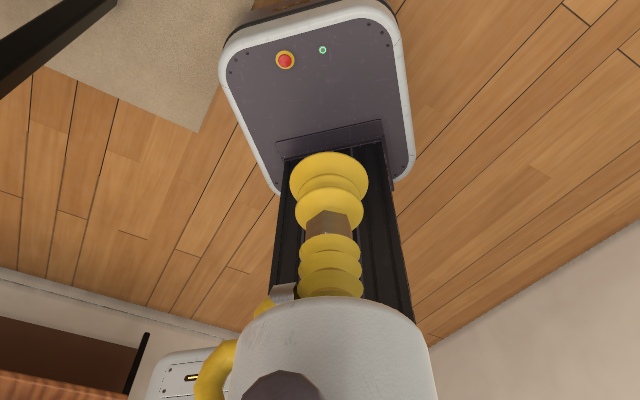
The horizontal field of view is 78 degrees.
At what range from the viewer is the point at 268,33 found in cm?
94.8

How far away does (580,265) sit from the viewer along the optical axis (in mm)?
1860

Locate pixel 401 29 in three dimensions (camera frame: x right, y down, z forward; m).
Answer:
(0.244, -0.510, 1.177)

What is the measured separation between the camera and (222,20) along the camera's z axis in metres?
1.16

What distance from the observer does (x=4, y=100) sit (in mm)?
1353

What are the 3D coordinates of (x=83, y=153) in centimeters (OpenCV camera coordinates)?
(-90.4, -17.8, 150.3)

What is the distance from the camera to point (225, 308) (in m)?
2.24

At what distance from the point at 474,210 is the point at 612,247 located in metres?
0.67

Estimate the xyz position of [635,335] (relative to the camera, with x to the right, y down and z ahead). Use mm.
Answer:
(1250, 537, 1558)

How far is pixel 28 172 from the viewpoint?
5.152ft

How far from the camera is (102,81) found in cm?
129.5

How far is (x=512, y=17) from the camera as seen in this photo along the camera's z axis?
1.15m

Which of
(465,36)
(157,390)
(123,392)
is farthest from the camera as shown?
(123,392)

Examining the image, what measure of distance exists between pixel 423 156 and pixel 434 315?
45.68 inches

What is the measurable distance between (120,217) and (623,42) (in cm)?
196.6

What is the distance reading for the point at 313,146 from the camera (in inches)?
45.57

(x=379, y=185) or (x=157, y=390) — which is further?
(x=379, y=185)

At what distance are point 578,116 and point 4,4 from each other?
1848 mm

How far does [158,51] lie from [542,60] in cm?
120.3

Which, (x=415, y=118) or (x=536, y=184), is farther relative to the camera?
(x=536, y=184)

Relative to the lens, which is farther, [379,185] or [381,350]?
[379,185]

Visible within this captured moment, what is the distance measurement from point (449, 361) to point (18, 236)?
2368mm

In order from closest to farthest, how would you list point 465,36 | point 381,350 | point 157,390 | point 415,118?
point 381,350
point 157,390
point 465,36
point 415,118
